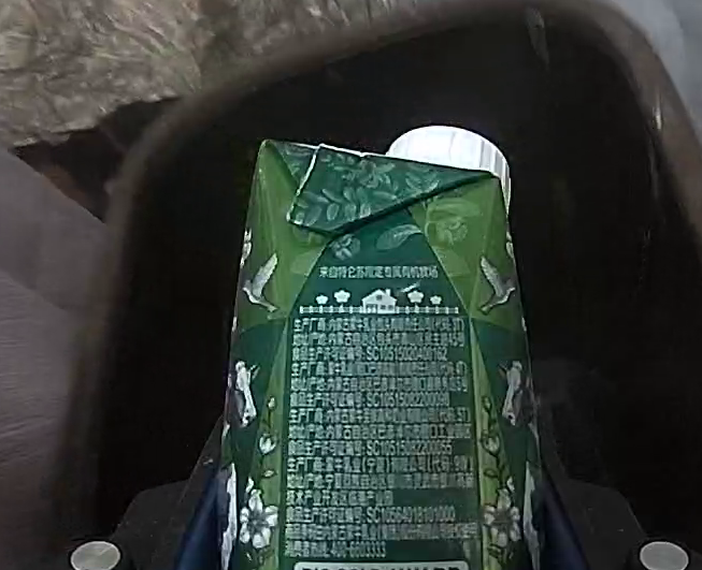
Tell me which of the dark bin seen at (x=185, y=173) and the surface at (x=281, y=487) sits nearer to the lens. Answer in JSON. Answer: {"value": "surface at (x=281, y=487)"}
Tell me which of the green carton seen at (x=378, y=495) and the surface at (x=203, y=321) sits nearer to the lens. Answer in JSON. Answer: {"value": "green carton seen at (x=378, y=495)"}
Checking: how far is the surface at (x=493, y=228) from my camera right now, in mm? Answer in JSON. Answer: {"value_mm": 108}
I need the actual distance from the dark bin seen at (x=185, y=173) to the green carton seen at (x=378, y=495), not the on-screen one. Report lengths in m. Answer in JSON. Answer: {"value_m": 0.22}
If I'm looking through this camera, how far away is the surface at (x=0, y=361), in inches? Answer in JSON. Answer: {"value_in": 9}
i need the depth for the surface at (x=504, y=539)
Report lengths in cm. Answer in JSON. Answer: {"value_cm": 8}
